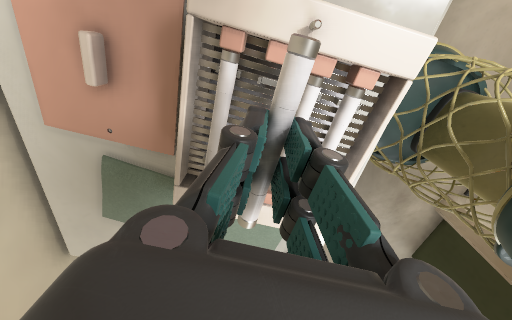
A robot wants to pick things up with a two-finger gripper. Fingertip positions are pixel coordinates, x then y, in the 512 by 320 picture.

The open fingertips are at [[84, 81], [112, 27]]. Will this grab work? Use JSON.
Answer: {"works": true}

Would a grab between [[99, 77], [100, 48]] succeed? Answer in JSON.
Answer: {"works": false, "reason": "too_narrow"}

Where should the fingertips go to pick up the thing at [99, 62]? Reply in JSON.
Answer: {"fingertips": [[80, 56], [118, 57]]}

